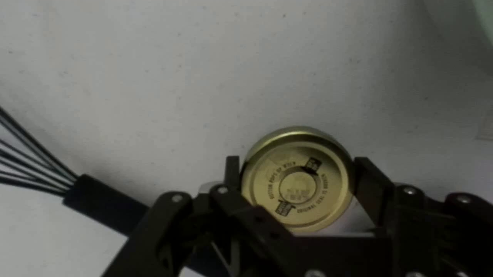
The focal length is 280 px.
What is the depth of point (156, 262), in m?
0.082
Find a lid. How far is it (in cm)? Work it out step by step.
Pixel: (298, 186)
Opposite edges: (255, 144), (346, 209)
Size in the image = √((346 - 255)² + (209 - 144)²) = 112 px
Actual size ≈ 6.8 cm
Distance from the camera = focal length × actual size / size in the image = 280 × 6.8 / 112 = 17.0 cm
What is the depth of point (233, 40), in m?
0.157
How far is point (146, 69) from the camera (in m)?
0.163
